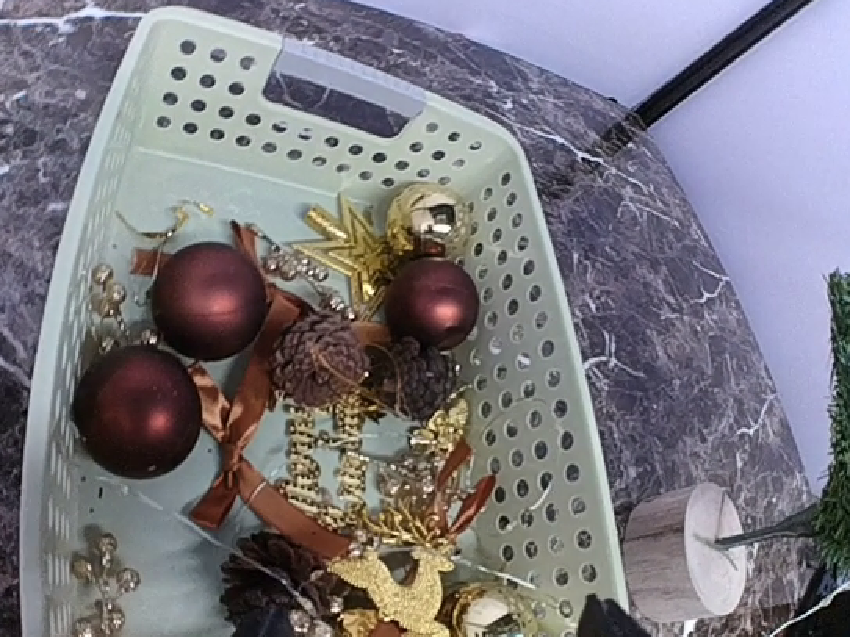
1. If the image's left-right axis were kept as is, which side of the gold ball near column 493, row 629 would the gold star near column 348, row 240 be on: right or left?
left
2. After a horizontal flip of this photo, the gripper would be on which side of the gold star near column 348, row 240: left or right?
left
